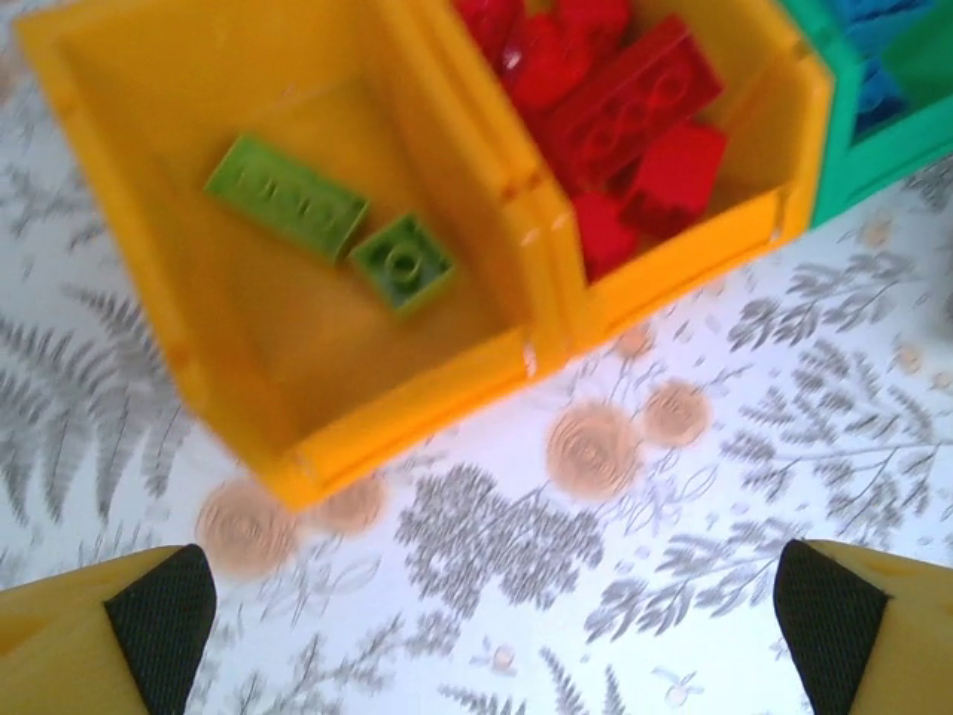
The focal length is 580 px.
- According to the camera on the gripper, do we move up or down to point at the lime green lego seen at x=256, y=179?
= up
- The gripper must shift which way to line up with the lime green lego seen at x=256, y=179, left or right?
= left
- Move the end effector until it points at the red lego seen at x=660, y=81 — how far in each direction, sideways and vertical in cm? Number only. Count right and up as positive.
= [6.6, 7.1]
